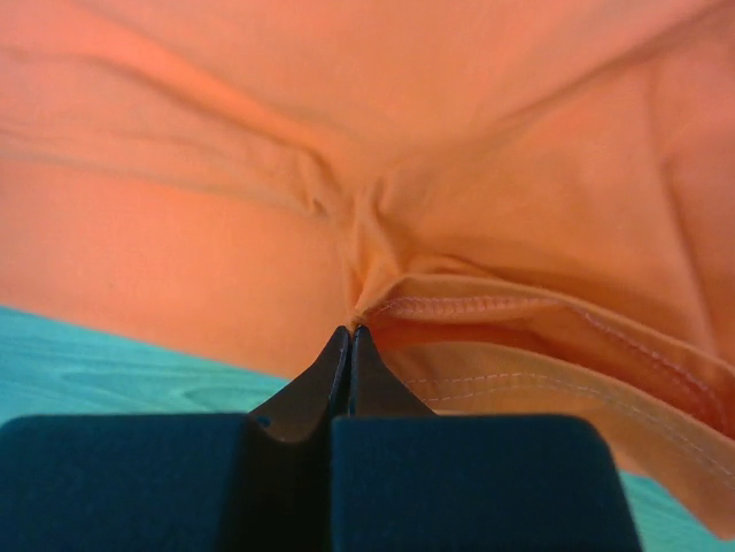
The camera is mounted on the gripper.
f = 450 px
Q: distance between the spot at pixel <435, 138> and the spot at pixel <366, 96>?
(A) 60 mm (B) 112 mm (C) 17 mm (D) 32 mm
D
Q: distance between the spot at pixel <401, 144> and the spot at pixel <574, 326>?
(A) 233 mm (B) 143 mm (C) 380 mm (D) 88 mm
D
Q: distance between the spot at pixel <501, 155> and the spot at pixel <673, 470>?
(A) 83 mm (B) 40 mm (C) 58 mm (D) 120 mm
D
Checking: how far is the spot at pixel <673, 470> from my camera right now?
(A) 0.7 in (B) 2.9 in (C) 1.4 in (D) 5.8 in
D
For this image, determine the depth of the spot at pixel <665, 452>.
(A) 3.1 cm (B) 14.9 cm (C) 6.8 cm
B
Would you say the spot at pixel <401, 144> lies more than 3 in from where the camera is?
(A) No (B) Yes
B
